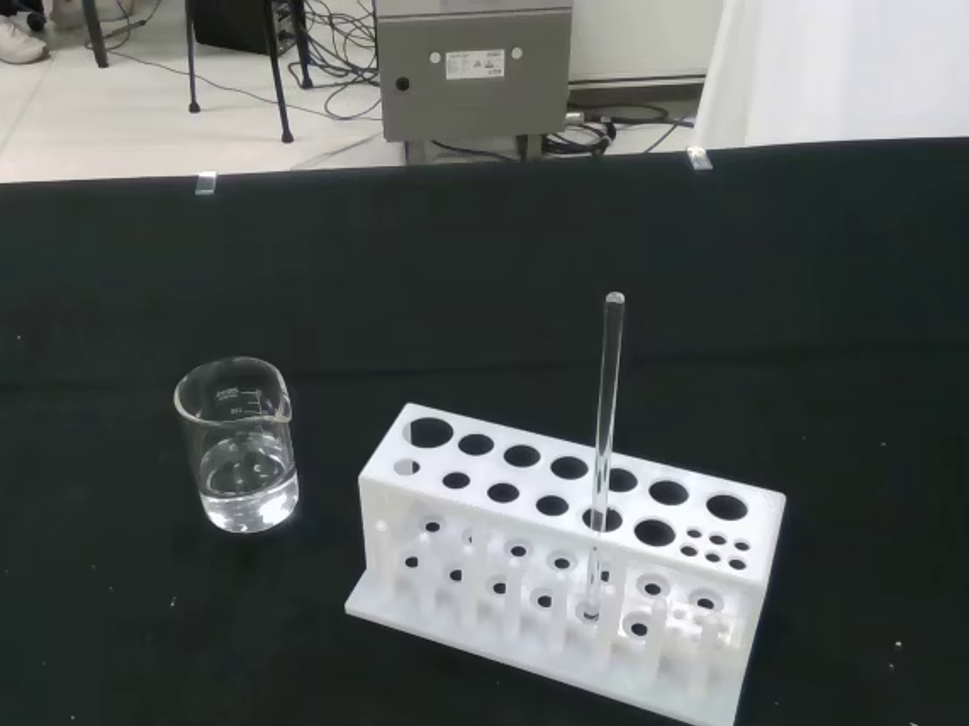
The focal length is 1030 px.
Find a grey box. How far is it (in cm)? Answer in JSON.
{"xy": [474, 63], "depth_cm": 252.4}
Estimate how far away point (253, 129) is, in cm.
293.5
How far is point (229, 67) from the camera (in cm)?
328.0
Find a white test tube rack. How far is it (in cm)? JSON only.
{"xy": [560, 558], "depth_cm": 56.9}
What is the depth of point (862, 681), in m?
0.584
